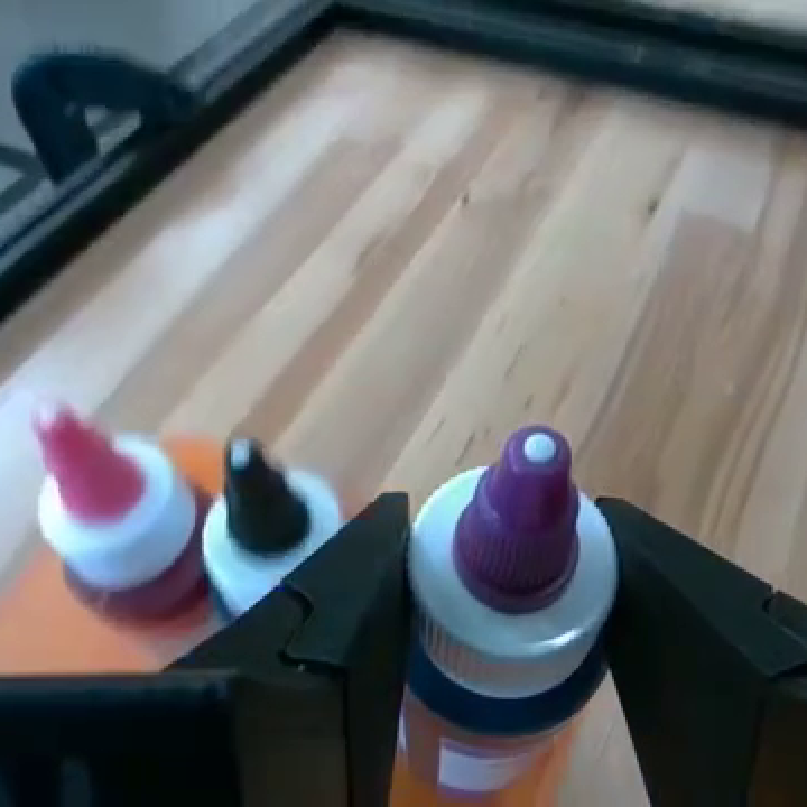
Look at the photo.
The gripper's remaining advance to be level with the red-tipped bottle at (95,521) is 2 cm.
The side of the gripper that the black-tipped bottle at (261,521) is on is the left.
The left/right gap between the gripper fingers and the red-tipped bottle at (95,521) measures 8 cm left.
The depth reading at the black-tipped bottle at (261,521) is 13 cm.
